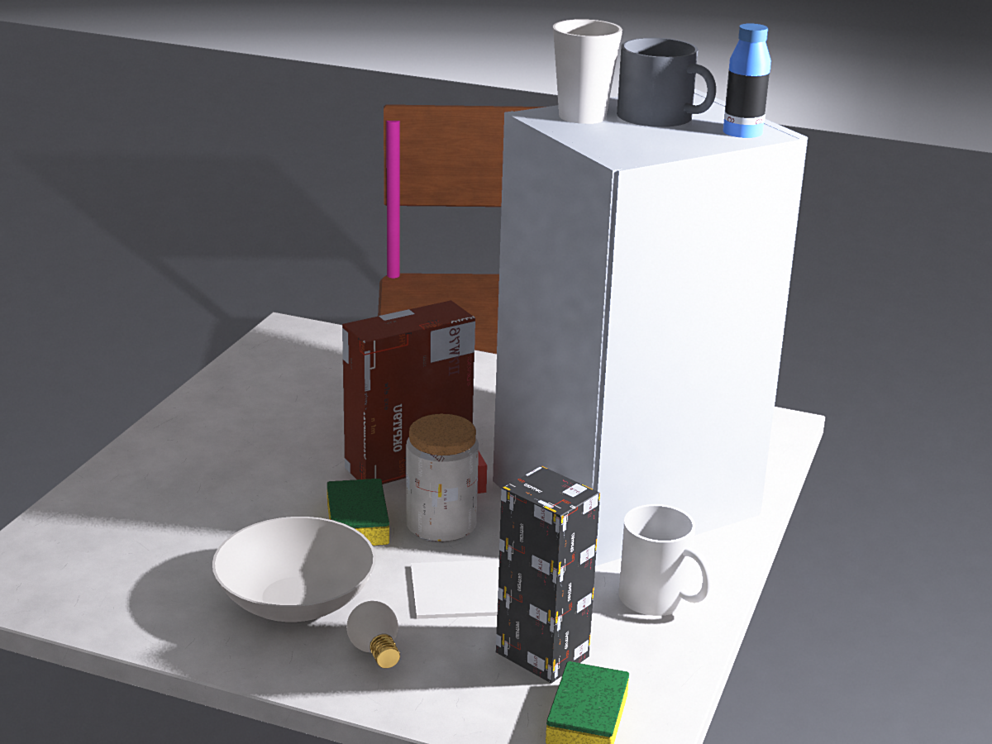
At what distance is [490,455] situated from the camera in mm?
2026

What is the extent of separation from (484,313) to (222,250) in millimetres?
1707

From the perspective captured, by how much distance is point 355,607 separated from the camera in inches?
67.52

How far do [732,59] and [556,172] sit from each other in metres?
0.225

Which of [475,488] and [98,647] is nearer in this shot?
[98,647]

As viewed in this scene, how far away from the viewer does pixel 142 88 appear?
6.308m

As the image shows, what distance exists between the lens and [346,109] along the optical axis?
6.124 m

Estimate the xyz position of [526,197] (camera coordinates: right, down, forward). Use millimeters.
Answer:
(34, -198, 1748)

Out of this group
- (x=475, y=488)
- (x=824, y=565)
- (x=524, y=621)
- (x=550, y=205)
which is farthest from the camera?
(x=824, y=565)

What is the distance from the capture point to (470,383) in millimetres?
1962

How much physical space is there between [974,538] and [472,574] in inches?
77.62

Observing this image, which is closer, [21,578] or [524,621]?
[524,621]

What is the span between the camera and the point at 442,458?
178.2 centimetres

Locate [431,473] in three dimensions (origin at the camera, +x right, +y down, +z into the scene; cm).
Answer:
(-7.5, 11.7, 179.0)

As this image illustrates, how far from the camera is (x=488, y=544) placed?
6.025ft

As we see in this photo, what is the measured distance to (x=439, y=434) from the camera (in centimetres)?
179.8

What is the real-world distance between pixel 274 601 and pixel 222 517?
0.196m
